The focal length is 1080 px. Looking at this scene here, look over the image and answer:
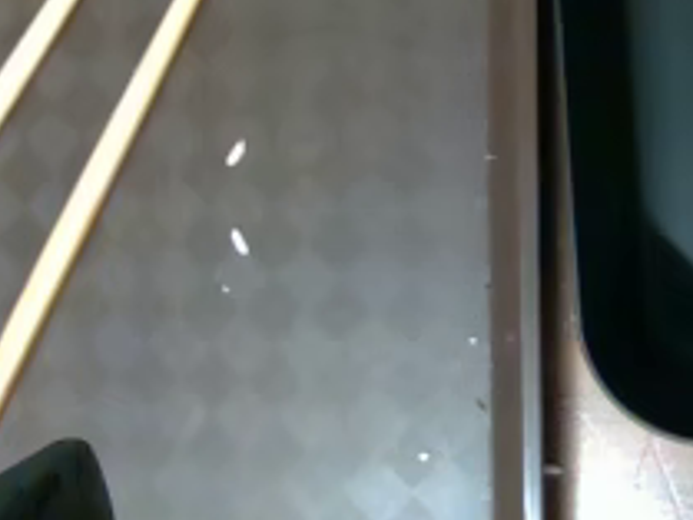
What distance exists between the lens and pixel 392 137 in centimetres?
26.6

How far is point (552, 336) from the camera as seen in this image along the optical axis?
0.847 feet

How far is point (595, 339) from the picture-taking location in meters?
0.220

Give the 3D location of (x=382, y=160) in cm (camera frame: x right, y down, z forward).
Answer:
(1.0, -2.5, 26.8)

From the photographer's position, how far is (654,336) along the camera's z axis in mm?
245

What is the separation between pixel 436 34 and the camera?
0.259m

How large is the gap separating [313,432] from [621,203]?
9.8 cm

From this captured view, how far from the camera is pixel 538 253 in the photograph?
9.92 inches

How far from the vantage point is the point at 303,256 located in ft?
0.914

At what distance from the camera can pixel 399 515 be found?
0.906ft

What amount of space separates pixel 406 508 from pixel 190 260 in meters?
0.084

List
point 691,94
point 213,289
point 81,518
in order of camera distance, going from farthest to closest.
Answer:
point 213,289 > point 691,94 > point 81,518

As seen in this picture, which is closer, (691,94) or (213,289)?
(691,94)

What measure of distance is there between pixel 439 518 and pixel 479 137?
9.4 centimetres

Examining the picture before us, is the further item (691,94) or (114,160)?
(114,160)

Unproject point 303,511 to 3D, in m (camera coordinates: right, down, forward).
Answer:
(-0.009, 0.063, 0.286)

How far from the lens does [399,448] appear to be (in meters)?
0.274

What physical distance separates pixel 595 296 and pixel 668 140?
44 mm

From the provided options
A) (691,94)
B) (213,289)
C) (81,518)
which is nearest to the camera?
(81,518)

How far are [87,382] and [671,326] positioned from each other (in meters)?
0.154

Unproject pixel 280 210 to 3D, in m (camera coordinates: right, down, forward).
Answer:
(-0.015, -0.013, 0.280)

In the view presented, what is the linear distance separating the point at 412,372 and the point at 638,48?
9.6 cm
